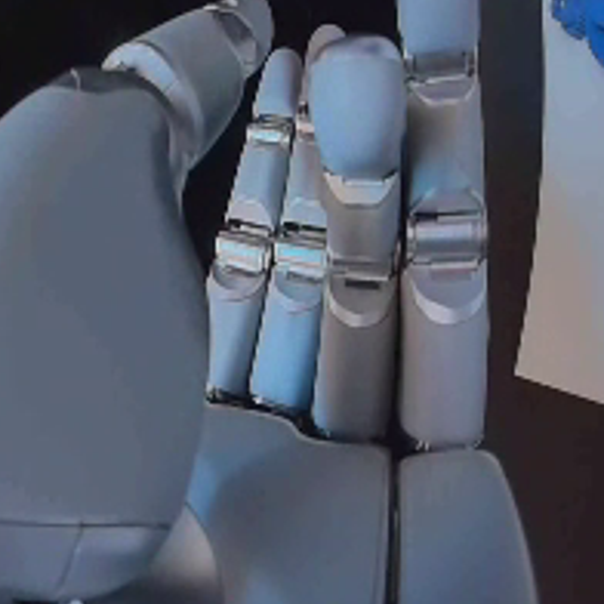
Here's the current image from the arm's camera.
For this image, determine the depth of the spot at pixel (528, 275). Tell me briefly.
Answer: Close to 0.247 m.
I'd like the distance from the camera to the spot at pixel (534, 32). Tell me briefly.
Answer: Roughly 0.250 m from the viewpoint.
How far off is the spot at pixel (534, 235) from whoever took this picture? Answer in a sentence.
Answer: It's 0.247 m away.
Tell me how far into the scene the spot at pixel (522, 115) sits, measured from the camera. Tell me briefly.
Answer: 0.258 m or so.
